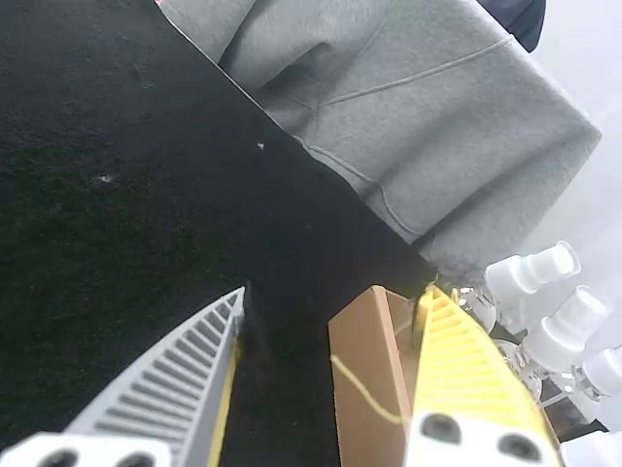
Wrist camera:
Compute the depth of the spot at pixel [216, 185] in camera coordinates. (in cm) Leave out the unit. 34.7
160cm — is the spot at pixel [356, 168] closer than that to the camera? yep
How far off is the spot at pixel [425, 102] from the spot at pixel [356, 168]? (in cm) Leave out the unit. 14.0
